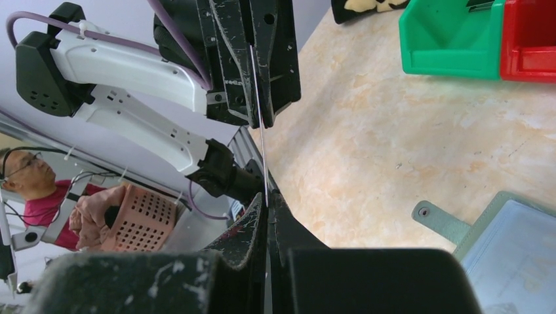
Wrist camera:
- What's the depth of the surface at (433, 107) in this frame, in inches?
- Depth: 13.5 in.
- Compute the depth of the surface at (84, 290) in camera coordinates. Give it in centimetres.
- Close to 3.1 cm.
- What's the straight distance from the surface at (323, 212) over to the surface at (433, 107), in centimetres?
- About 20.0 cm apart.
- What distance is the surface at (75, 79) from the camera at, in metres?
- About 0.353 m from the camera.
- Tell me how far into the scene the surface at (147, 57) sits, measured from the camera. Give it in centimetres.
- About 32.7 cm.
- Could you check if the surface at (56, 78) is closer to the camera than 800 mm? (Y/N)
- Y
